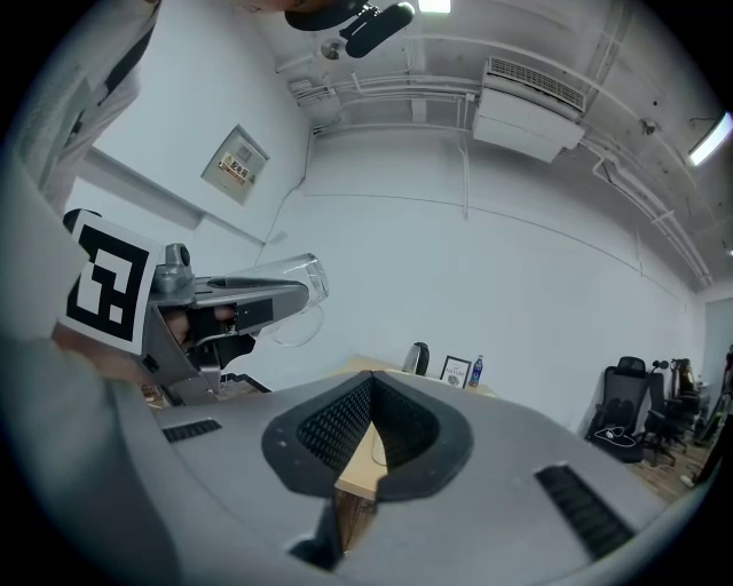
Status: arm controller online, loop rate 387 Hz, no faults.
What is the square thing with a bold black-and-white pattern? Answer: A printed fiducial marker
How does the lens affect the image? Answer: It's a wide fisheye view, with curved lines and dark corners.
depth of the point at <436, 235> Answer: Approximately 1.33 m.
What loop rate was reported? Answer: 387 Hz
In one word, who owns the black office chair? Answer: Unknown; the photo can't show that.
